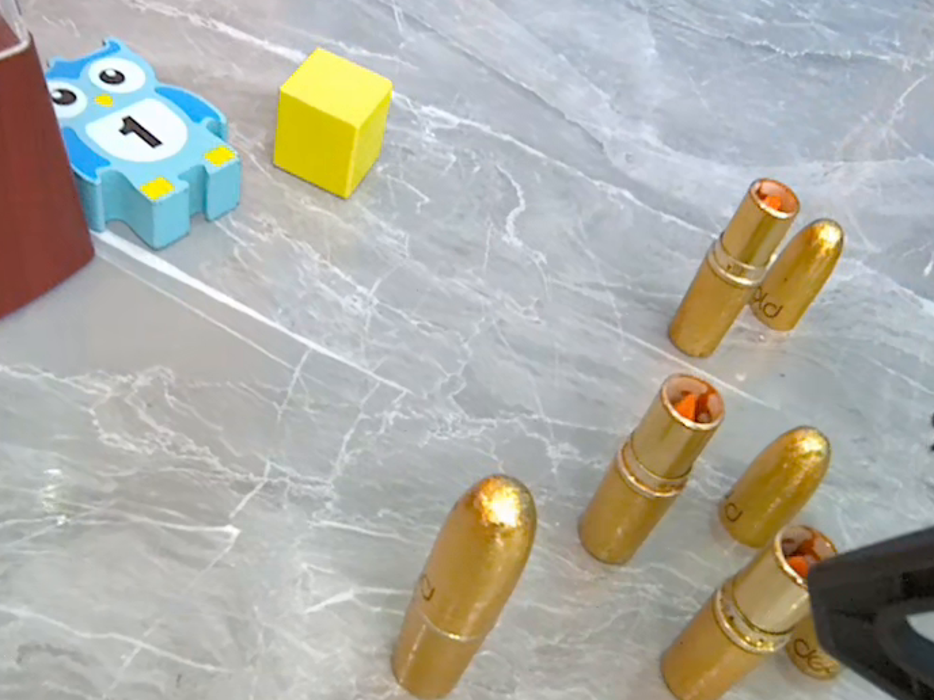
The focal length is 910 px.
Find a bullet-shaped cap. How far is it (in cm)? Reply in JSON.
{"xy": [785, 472], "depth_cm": 25.7}
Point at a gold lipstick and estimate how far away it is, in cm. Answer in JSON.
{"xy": [649, 472], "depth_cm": 23.1}
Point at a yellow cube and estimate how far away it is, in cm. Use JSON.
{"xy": [333, 117], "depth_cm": 29.9}
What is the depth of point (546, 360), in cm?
30.1
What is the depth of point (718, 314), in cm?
30.4
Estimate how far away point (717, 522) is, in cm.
28.0
